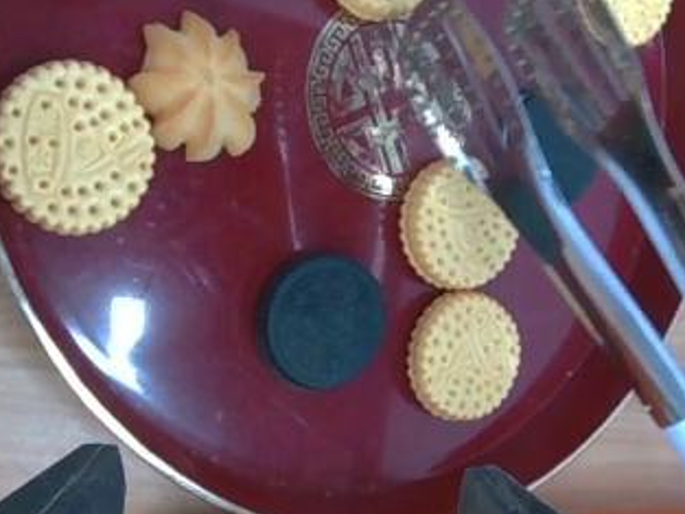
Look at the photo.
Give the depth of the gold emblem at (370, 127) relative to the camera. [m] 0.335 m
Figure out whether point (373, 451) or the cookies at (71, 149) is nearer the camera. the cookies at (71, 149)
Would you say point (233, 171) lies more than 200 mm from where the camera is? yes
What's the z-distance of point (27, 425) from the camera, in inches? 10.9 in
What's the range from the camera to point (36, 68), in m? 0.264 m
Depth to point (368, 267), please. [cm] 33.6 cm
